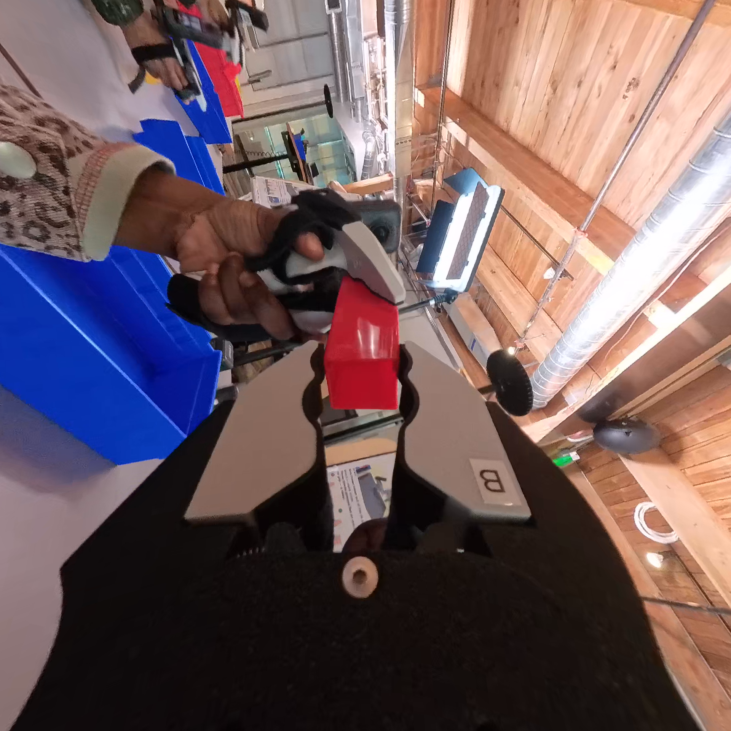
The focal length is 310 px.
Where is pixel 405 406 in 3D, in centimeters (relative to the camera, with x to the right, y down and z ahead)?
(1.4, 1.4, 10.5)

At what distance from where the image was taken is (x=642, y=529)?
8.166 feet

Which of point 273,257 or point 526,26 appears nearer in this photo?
point 273,257

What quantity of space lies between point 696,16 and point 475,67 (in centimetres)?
299.0

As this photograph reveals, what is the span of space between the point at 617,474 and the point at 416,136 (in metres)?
5.232

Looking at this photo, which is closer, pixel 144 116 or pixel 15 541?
pixel 15 541

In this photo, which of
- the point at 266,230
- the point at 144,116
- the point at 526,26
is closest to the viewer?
the point at 266,230

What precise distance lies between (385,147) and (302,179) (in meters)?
1.869

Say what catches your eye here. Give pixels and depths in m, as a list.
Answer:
- red block (362, 362): 0.124 m

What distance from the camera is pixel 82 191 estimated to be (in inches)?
6.65

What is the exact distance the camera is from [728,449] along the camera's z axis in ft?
7.132

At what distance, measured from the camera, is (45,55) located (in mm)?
452

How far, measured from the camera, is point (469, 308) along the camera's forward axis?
3984 millimetres

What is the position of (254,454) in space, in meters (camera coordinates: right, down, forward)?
(-0.027, 0.022, 0.075)

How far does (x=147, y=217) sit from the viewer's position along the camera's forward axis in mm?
196

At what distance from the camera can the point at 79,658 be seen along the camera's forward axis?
0.044 metres

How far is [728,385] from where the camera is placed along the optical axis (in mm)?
2069

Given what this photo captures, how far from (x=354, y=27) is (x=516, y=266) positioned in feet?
15.318
